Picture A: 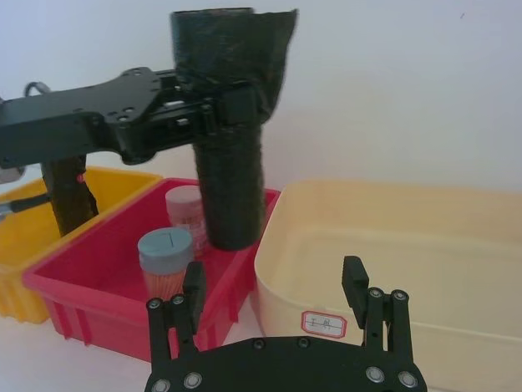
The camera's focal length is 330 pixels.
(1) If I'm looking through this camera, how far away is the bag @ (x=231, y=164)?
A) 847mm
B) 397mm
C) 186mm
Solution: C) 186mm
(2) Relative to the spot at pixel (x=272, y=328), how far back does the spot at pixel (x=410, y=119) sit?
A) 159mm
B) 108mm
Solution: A) 159mm
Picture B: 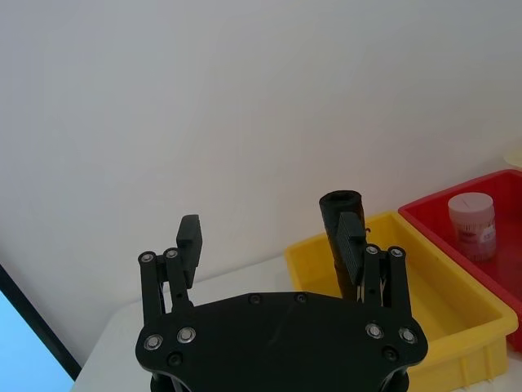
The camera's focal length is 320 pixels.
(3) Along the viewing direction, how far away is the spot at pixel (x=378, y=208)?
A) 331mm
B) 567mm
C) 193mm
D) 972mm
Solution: B) 567mm
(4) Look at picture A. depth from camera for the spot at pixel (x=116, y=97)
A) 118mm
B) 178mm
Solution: B) 178mm
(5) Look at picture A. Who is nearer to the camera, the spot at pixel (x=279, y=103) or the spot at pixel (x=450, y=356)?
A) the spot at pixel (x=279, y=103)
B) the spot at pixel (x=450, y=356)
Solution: B) the spot at pixel (x=450, y=356)
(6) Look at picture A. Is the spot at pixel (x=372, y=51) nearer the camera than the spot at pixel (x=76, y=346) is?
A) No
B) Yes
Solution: A) No
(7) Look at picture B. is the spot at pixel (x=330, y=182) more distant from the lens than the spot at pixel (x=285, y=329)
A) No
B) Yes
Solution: B) Yes
